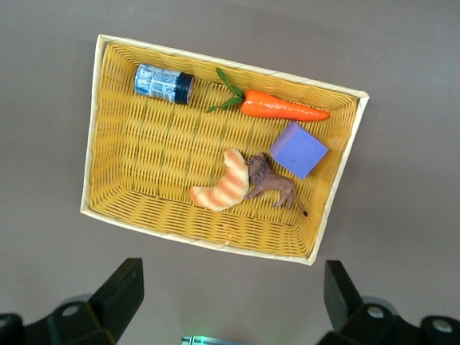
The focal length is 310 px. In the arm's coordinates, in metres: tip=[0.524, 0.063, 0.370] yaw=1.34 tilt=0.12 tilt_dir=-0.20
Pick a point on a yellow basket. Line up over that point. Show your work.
Yellow basket: at (153, 148)
Going straight down, the gripper lands at: (247, 138)
Offset right in the image ≈ -0.160 m
Offset up in the image ≈ -0.016 m
Image right, in the arm's axes = (cos(yaw), sin(yaw)) = (cos(1.34), sin(1.34)) = (0.229, 0.973)
Image up, in the arm's axes = (-sin(yaw), cos(yaw)) = (-0.973, 0.229)
Move = offset right · image right + offset up · image up = -0.160 · (0.229, 0.973) + (-0.016) · (-0.973, 0.229) = (-0.021, -0.159) m
New position = tip + move = (0.524, 0.063) + (-0.021, -0.159) = (0.503, -0.096) m
Distance to move = √((-0.021)² + (-0.159)²) = 0.160 m
Lined up before moving (within 0.02 m)? 0.160 ≥ 0.02, so no
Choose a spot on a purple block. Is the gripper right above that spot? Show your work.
Purple block: at (297, 149)
Going straight down, the gripper lands at: (247, 138)
Offset right in the image ≈ 0.075 m
Offset up in the image ≈ -0.006 m
Image right, in the arm's axes = (cos(yaw), sin(yaw)) = (cos(1.34), sin(1.34)) = (0.229, 0.973)
Image up, in the arm's axes = (-sin(yaw), cos(yaw)) = (-0.973, 0.229)
Move = offset right · image right + offset up · image up = 0.075 · (0.229, 0.973) + (-0.006) · (-0.973, 0.229) = (0.023, 0.072) m
New position = tip + move = (0.524, 0.063) + (0.023, 0.072) = (0.547, 0.135) m
Distance to move = √(0.023² + 0.072²) = 0.076 m
Lined up (within 0.02 m)? 0.076 ≥ 0.02, so no
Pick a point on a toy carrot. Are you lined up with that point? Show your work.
Toy carrot: at (258, 105)
Going straight down, the gripper lands at: (247, 138)
Offset right in the image ≈ 0.018 m
Offset up in the image ≈ 0.059 m
Image right, in the arm's axes = (cos(yaw), sin(yaw)) = (cos(1.34), sin(1.34)) = (0.229, 0.973)
Image up, in the arm's axes = (-sin(yaw), cos(yaw)) = (-0.973, 0.229)
Move = offset right · image right + offset up · image up = 0.018 · (0.229, 0.973) + 0.059 · (-0.973, 0.229) = (-0.053, 0.031) m
New position = tip + move = (0.524, 0.063) + (-0.053, 0.031) = (0.471, 0.094) m
Distance to move = √((-0.053)² + 0.031²) = 0.061 m
Lined up (within 0.02 m)? 0.061 ≥ 0.02, so no
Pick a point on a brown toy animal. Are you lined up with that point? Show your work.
Brown toy animal: at (265, 179)
Going straight down, the gripper lands at: (247, 138)
Offset right in the image ≈ 0.029 m
Offset up in the image ≈ -0.062 m
Image right, in the arm's axes = (cos(yaw), sin(yaw)) = (cos(1.34), sin(1.34)) = (0.229, 0.973)
Image up, in the arm's axes = (-sin(yaw), cos(yaw)) = (-0.973, 0.229)
Move = offset right · image right + offset up · image up = 0.029 · (0.229, 0.973) + (-0.062) · (-0.973, 0.229) = (0.067, 0.014) m
New position = tip + move = (0.524, 0.063) + (0.067, 0.014) = (0.591, 0.077) m
Distance to move = √(0.067² + 0.014²) = 0.068 m
Lined up (within 0.02 m)? 0.068 ≥ 0.02, so no
